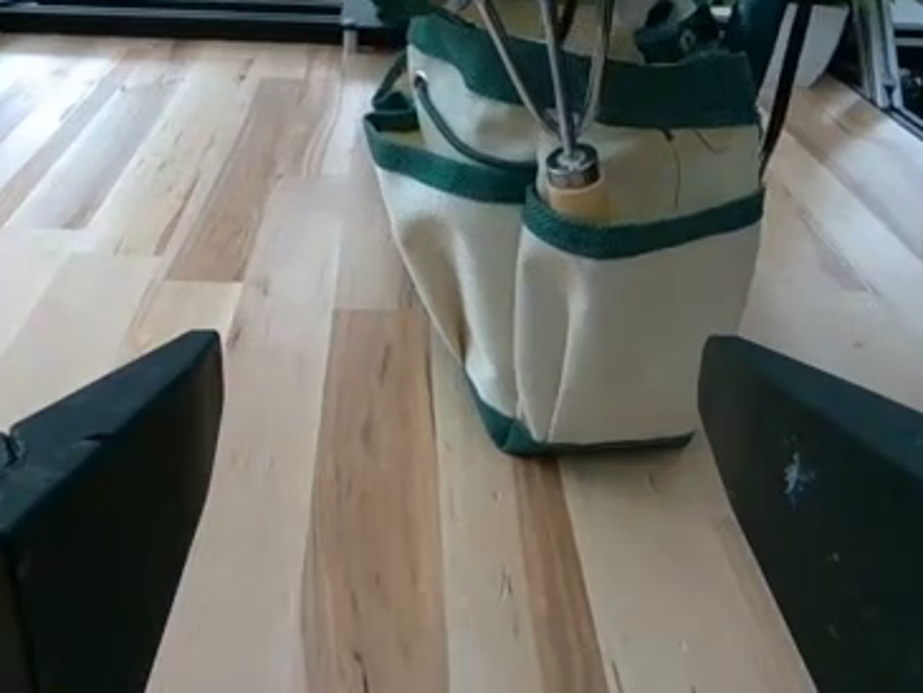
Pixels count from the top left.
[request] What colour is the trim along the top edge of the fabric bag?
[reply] The trim is dark green.
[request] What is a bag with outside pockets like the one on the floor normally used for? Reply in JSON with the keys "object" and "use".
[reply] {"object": "bag with outside pockets", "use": "holding and carrying tools"}
[request] Move the jaws to point at the spot seen at column 560, row 74: how far each way in mm?
[reply] 34 to the right and 21 up
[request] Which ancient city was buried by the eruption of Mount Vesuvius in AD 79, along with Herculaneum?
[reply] Pompeii was buried by that eruption.
[request] From the fingertips, how far forward (along the gripper axis) is the spot seen at column 560, row 74 in mm?
[reply] 136
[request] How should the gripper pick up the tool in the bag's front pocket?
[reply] Grip it firmly by its handle or metal shaft and pull it straight up, so the pocket doesn't snag it.
